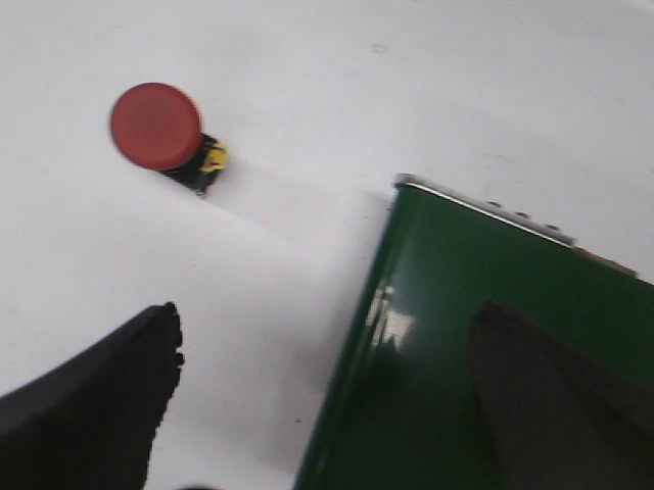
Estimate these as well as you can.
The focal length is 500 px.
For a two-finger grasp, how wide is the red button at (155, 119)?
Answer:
Somewhere near 3.7 cm.
